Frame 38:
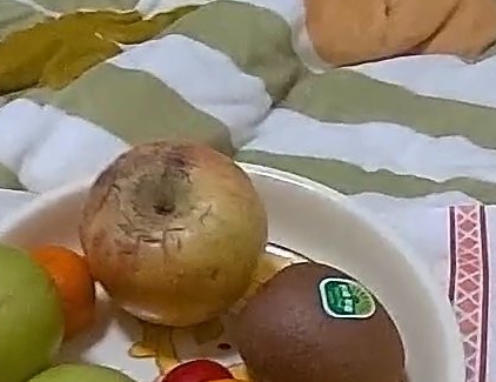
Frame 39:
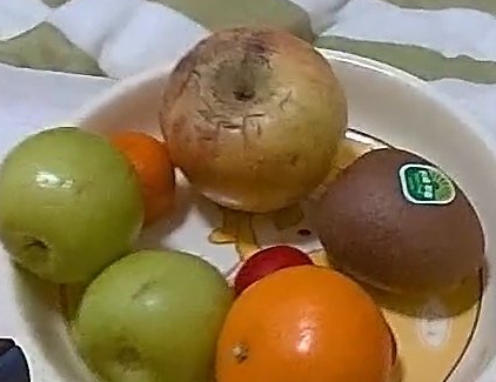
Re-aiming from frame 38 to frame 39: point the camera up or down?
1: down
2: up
1
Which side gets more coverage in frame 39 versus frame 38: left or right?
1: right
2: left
2
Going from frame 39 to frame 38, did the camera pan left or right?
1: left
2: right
2
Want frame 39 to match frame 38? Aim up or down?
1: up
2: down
1
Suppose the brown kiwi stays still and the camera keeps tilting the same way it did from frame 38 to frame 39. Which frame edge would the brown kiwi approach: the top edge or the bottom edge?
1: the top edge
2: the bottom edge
1
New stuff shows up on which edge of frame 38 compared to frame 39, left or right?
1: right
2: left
1
